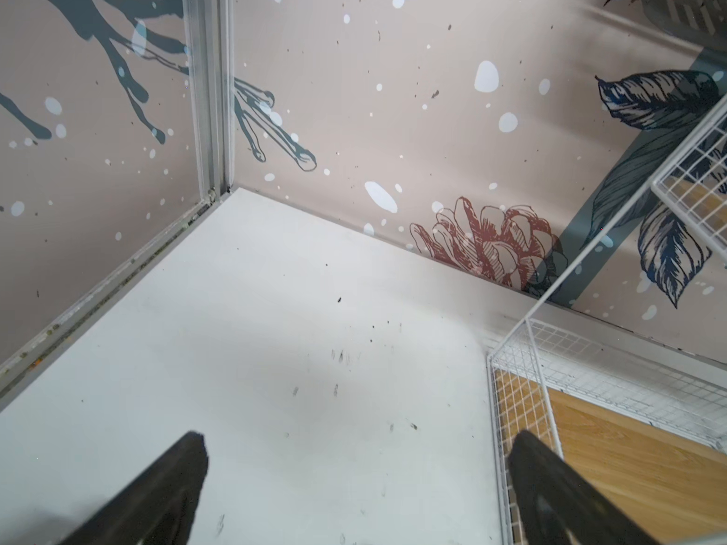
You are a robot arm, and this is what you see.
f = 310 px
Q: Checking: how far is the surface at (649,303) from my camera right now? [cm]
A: 52.6
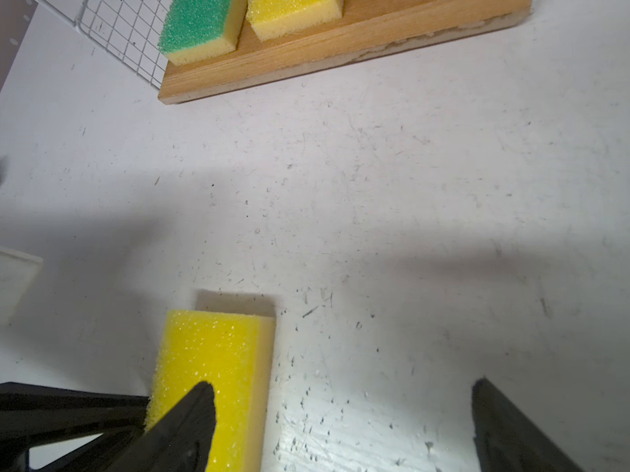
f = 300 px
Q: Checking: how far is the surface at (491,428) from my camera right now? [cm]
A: 7.9
